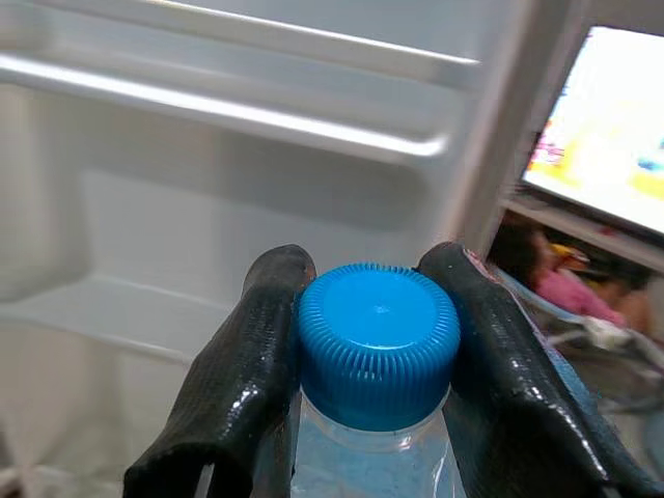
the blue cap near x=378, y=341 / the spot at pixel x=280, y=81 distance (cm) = 21.4
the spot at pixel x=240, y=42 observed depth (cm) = 23.9
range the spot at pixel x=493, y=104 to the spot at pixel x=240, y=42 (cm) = 14.5
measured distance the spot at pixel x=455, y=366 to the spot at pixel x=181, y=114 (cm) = 24.7
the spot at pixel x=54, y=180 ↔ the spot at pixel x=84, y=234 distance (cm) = 5.4
